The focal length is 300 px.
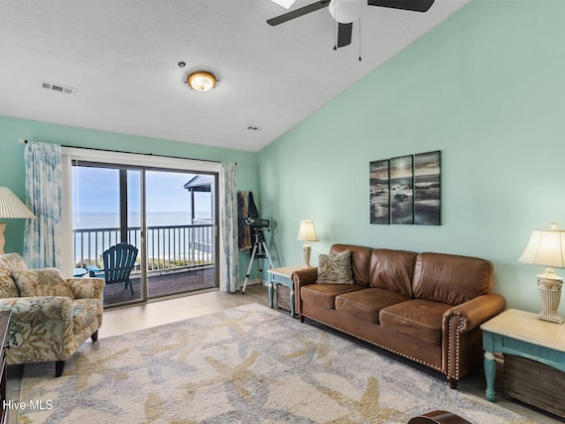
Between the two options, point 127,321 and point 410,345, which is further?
point 127,321

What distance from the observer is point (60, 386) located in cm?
228

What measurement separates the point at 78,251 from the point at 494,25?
5.55 meters

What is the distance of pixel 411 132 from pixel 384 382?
2522 millimetres

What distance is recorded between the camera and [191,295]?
483 centimetres

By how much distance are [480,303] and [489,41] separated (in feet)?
7.71

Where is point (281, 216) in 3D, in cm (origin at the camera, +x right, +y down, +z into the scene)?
(-2, 9, 514)

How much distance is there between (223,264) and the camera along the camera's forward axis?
511 cm

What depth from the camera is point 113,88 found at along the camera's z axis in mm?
3233

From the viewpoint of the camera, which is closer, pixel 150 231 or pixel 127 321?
pixel 127 321

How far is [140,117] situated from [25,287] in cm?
230

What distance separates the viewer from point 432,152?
3.14 m

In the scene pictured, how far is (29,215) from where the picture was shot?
317 cm

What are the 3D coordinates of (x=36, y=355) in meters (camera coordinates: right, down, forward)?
(-1.96, 1.15, 2.36)

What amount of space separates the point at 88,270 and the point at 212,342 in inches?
94.1

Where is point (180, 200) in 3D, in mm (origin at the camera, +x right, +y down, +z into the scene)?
(-1761, -204, 5116)

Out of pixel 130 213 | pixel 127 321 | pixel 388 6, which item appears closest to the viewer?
pixel 388 6

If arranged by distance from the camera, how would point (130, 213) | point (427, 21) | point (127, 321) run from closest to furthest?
point (427, 21) < point (127, 321) < point (130, 213)

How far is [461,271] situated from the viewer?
276 cm

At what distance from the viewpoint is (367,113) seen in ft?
12.3

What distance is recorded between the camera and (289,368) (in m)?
2.52

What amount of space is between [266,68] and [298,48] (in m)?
0.42

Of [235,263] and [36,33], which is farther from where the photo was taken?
[235,263]
